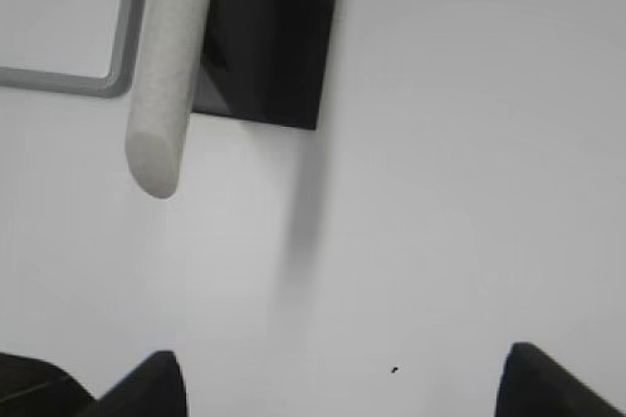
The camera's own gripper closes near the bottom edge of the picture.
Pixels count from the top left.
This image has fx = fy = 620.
**Is the black holder seen at (267, 38) less than 20 inches away from the gripper tips or not?**
yes

